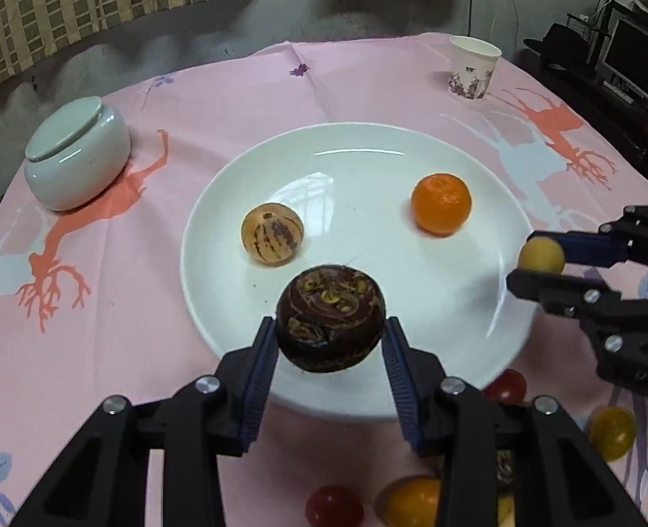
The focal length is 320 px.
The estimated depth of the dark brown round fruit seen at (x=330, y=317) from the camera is 10.7 cm.
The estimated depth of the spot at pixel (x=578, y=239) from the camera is 13.0 cm.
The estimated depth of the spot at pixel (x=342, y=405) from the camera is 15.3 cm.
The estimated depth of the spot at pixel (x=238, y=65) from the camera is 42.8 cm.
